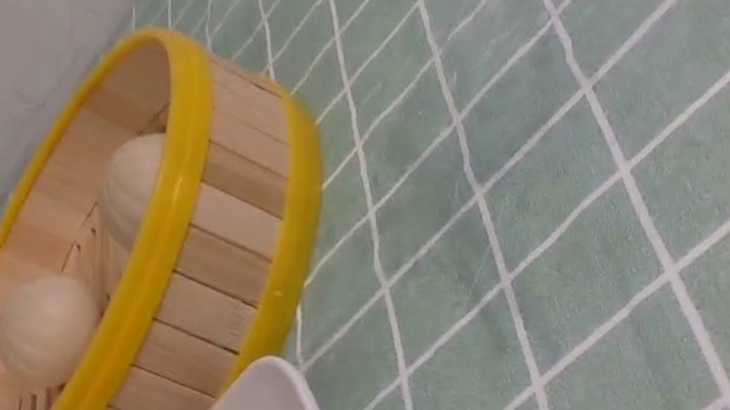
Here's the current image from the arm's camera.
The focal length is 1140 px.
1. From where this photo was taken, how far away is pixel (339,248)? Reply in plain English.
The depth of pixel (339,248) is 427mm.
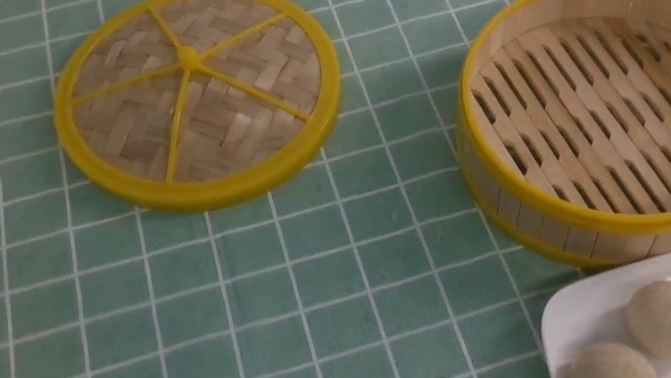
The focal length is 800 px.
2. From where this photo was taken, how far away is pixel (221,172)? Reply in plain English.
The depth of pixel (221,172) is 599mm.
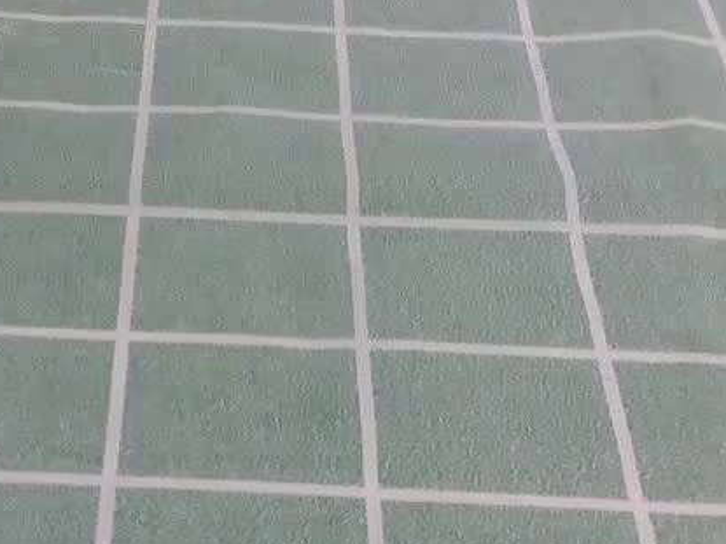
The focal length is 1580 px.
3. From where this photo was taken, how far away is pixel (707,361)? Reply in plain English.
The depth of pixel (707,361) is 327mm.
